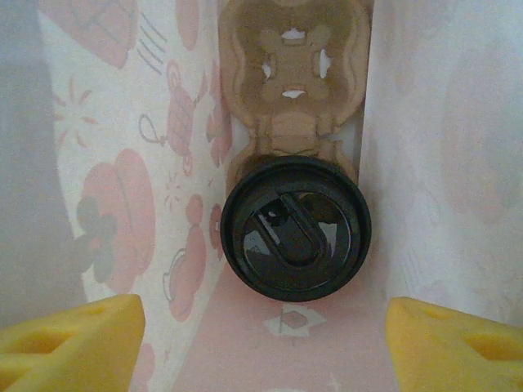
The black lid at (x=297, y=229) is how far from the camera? 0.175m
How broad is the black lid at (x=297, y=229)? 0.085m
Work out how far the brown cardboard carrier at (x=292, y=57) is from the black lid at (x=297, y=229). 0.167m
